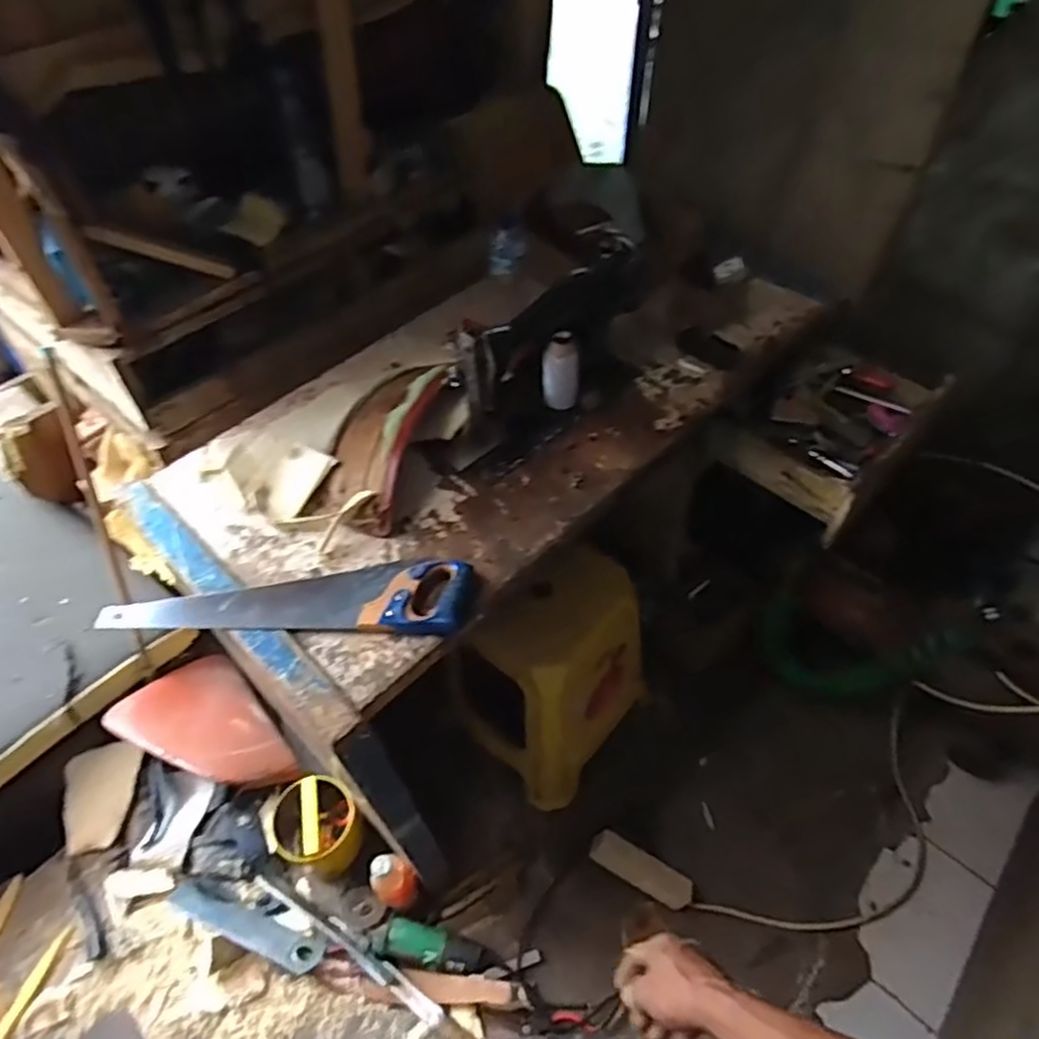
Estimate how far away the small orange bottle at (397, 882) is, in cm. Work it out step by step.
Edge pixels: (394, 853), (394, 910)
True size ≈ 10.0 cm
Apparent size = 910 - 853 = 57 px
Focal length ≈ 690 px
Depth = focal length × true size / apparent size = 690 × 10.0 / 57 = 121.1 cm
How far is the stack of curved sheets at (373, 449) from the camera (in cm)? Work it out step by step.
Edge pixels: (423, 366), (359, 530)
True size ≈ 26.9 cm
Apparent size = √((423 - 359)² + (530 - 366)²) = 176 px
Depth = focal length × true size / apparent size = 690 × 26.9 / 176 = 105.5 cm
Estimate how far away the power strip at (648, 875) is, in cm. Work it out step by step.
Edge pixels: (593, 841), (692, 901)
True size ≈ 21.7 cm
Apparent size = √((692 - 593)² + (901 - 841)²) = 116 px
Depth = focal length × true size / apparent size = 690 × 21.7 / 116 = 129.1 cm
